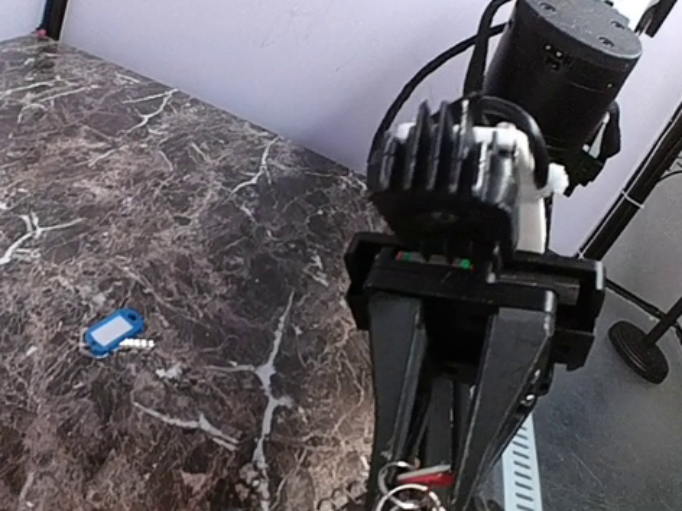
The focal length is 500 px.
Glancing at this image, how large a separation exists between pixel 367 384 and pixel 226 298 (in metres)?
0.131

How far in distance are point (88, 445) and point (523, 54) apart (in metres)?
0.292

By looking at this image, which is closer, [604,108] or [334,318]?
[604,108]

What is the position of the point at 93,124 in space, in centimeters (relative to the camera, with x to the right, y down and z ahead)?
(-28.7, -15.2, 51.3)

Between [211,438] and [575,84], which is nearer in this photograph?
[575,84]

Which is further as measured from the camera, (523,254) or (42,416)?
(42,416)

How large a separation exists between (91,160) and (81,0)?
0.484 meters

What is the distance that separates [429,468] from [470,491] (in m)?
0.016

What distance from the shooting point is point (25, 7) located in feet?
2.118

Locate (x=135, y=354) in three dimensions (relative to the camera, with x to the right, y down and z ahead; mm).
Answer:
(-138, 66, 308)

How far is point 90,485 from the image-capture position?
22.5cm

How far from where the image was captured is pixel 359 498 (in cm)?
29.0

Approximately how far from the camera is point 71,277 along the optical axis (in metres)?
0.332

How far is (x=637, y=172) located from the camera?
0.674 metres

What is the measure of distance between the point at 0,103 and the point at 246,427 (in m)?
0.474

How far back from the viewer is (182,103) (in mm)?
650

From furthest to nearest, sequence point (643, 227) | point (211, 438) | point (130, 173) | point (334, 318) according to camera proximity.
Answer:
point (643, 227)
point (130, 173)
point (334, 318)
point (211, 438)

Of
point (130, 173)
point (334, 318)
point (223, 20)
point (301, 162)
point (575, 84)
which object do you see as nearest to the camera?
point (575, 84)

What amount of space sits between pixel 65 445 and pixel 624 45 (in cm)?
33.7

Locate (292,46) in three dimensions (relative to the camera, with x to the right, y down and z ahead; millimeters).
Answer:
(-74, -315, 704)

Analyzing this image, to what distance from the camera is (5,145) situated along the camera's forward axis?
0.414 metres

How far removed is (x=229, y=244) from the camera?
445 millimetres

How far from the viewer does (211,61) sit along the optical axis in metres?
0.736
